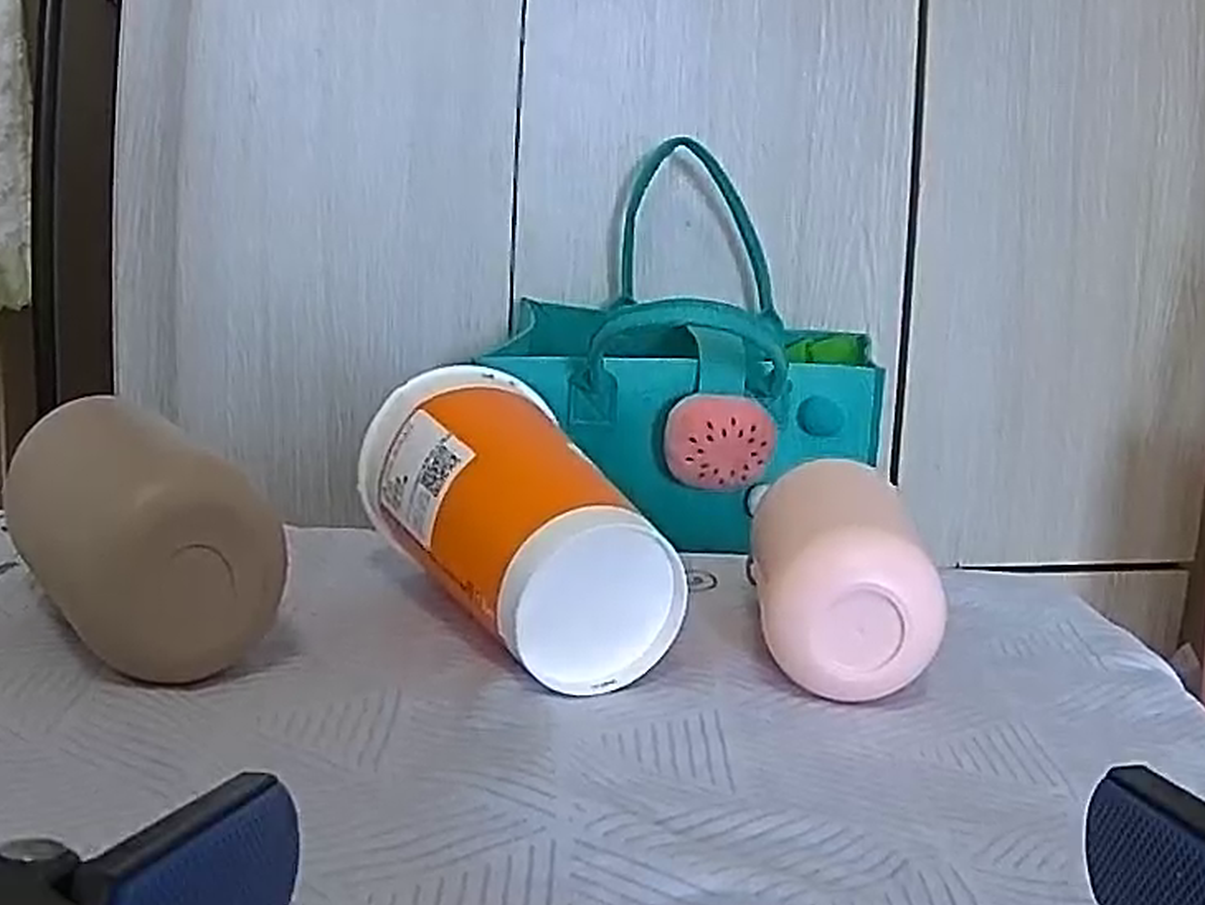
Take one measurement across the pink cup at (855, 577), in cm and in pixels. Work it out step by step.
Actual size ≈ 5.6 cm
Edges: (758, 593), (933, 566)
Size in pixels = sqrt((933 - 758)^2 + (593 - 566)^2) = 177 px
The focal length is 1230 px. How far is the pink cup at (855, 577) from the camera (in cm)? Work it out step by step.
Depth = focal length * actual size / size in pixels = 1230 * 5.6 / 177 = 38.9 cm
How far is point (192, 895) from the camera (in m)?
0.103
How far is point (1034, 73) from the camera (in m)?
1.052
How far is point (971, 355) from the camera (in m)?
1.110
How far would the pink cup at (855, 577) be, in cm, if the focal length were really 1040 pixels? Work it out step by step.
Depth = focal length * actual size / size in pixels = 1040 * 5.6 / 177 = 32.9 cm
